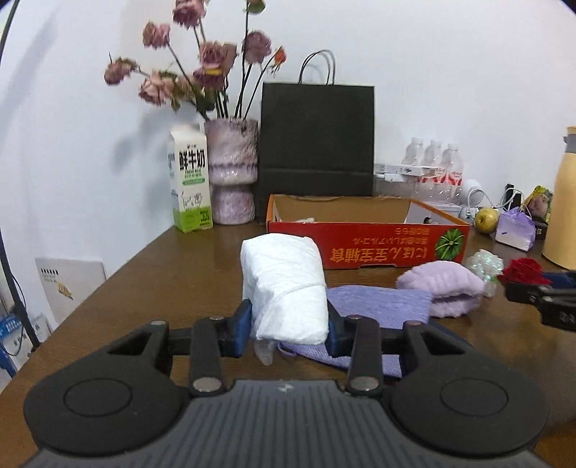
How far away from the viewer does the spot at pixel [221, 93] sit, in centimeters? Just the number.
49.7
Checking: how far is the spot at pixel [349, 292] from my camera right now, in centimeters? Just the number.
25.3
How far are the spot at pixel [284, 148] and the spot at pixel [315, 130] from each other, in centimeters? Just the number.
8.1
The spot at pixel [195, 149] is how far from the camera, in centimeters? Just the number.
51.7
